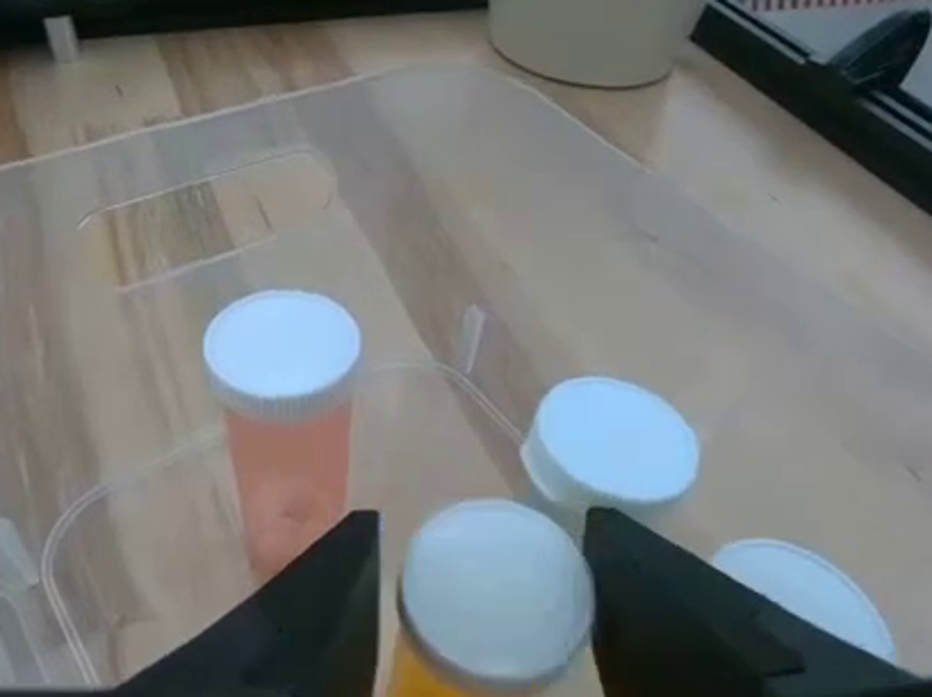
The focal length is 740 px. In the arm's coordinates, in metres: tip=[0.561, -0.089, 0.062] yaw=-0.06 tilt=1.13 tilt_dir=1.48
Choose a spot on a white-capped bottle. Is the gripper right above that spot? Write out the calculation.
White-capped bottle: pixel (493, 629)
Spot straight below the gripper: (459, 531)
Gap right in the image ≈ 0.002 m
Gap up in the image ≈ -0.020 m
Image right, in the arm's axes = (cos(yaw), sin(yaw)) = (cos(-0.06), sin(-0.06)) = (0.998, -0.060)
Image up, in the arm's axes = (-sin(yaw), cos(yaw)) = (0.060, 0.998)
Move = gap right · image right + gap up · image up = 0.002 · (0.998, -0.060) + (-0.020) · (0.060, 0.998) = (0.001, -0.020) m
Target = tip + move = (0.561, -0.089) + (0.001, -0.020) = (0.562, -0.109) m
Distance to move = √(0.001² + (-0.020)²) = 0.02002 m
Lined up (within 0.02 m)? 0.02002 ≥ 0.02, so no
